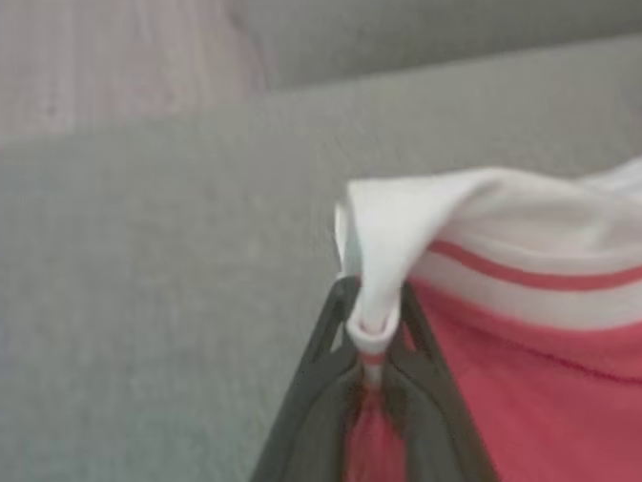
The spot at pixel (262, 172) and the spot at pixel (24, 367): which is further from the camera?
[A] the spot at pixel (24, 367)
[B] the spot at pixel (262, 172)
[B]
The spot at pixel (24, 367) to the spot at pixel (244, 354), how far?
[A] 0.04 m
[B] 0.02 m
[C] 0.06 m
[C]
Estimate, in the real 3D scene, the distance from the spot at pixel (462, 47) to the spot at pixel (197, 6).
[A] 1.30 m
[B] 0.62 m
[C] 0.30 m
[B]
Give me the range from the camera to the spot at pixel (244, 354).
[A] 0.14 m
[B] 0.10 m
[A]
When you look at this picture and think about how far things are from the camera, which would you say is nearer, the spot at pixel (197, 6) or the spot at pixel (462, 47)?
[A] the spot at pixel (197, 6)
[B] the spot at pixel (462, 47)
[B]
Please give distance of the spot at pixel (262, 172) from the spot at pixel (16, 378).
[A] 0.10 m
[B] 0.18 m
[A]
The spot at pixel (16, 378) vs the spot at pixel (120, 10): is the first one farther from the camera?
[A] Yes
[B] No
[B]
